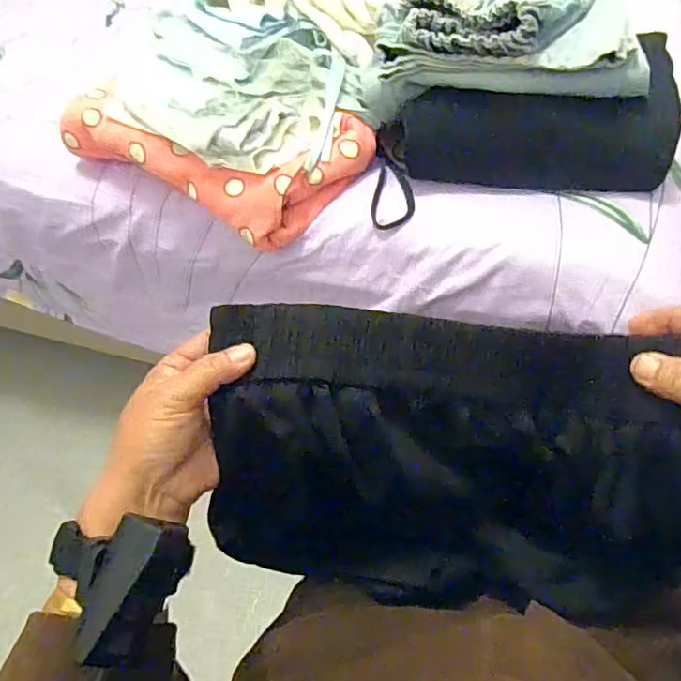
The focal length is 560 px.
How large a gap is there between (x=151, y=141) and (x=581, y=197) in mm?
478

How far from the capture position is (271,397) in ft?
1.121

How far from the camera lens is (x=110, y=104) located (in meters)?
0.682

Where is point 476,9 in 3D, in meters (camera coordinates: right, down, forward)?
(0.132, -0.321, 0.536)

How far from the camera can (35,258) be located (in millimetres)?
879

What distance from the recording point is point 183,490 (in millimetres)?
343

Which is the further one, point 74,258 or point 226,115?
point 74,258

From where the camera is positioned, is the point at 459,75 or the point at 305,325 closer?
the point at 305,325

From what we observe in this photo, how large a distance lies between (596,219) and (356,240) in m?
0.257

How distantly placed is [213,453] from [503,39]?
450 millimetres

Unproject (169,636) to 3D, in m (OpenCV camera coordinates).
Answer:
(-0.103, 0.181, 0.349)

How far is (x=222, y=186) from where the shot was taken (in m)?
0.621

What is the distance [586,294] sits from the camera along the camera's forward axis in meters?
0.549

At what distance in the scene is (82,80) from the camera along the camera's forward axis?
895mm

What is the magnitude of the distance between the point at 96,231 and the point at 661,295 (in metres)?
0.690

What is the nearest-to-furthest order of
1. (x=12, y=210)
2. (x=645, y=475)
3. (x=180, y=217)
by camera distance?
(x=645, y=475)
(x=180, y=217)
(x=12, y=210)

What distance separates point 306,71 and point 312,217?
159 mm

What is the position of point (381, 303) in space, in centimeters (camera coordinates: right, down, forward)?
(4.8, -4.2, 63.6)

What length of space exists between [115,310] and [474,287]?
22.44 inches

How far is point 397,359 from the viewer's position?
351 millimetres

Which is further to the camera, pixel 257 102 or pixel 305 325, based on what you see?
pixel 257 102

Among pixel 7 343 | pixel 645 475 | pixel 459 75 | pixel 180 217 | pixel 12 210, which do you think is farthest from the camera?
pixel 7 343

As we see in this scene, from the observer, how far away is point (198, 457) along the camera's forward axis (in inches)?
13.62
